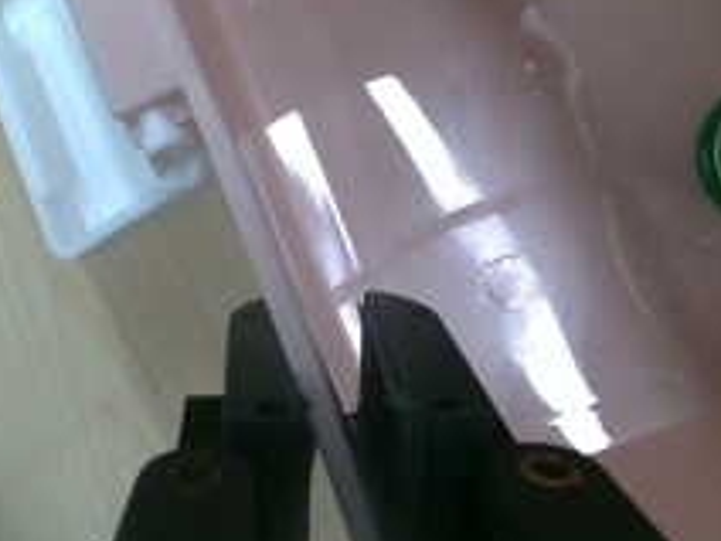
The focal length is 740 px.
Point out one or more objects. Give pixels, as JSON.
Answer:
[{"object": "white latch", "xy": [66, 124]}]

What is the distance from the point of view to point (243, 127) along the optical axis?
0.203 metres

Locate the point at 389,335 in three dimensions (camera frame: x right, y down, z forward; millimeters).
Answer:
(3, 8, 96)

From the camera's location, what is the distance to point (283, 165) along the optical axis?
0.204 meters

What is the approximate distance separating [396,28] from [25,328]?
0.134 meters

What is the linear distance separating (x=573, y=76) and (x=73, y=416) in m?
0.166

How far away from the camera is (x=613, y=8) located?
208 mm

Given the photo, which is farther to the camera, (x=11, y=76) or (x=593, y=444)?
(x=593, y=444)

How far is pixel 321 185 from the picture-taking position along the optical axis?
204 millimetres

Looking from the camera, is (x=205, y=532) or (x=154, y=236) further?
(x=154, y=236)

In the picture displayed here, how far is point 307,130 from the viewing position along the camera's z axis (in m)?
0.205

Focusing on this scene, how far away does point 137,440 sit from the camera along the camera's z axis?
20.2cm

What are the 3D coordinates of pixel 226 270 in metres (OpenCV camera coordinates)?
(-0.038, 0.000, 0.205)

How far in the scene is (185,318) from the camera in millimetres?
204

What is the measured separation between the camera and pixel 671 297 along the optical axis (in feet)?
0.670

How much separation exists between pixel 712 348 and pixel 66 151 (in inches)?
6.73

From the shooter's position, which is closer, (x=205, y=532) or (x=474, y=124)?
(x=205, y=532)

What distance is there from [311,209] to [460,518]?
0.439 ft
